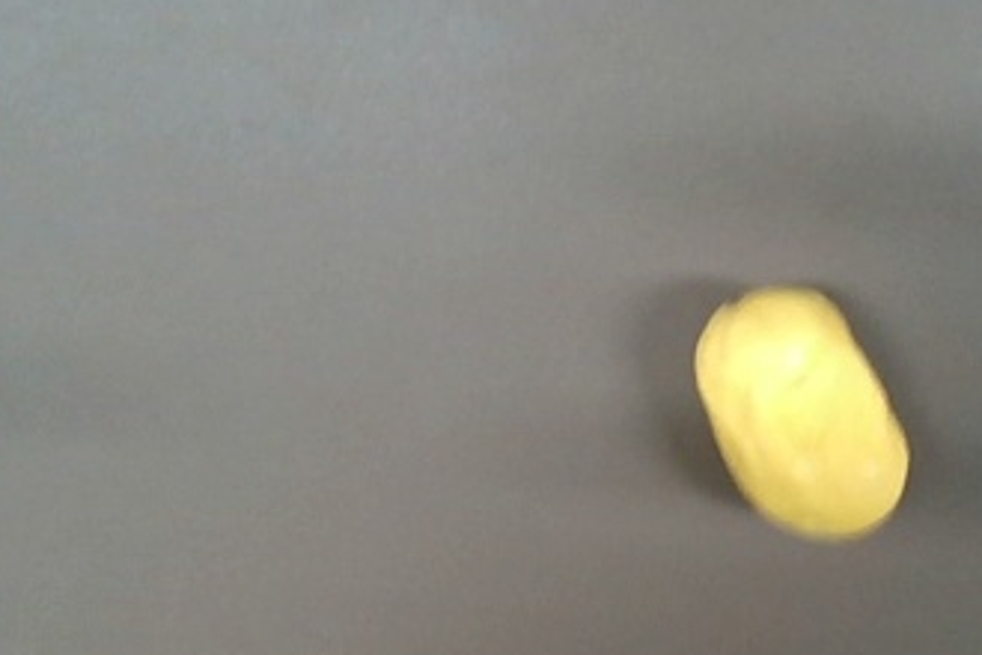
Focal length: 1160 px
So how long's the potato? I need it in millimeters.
Looks like 88 millimeters.
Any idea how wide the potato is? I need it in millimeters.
My estimate is 56 millimeters.
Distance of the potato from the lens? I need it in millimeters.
The camera is 349 millimeters from the potato.
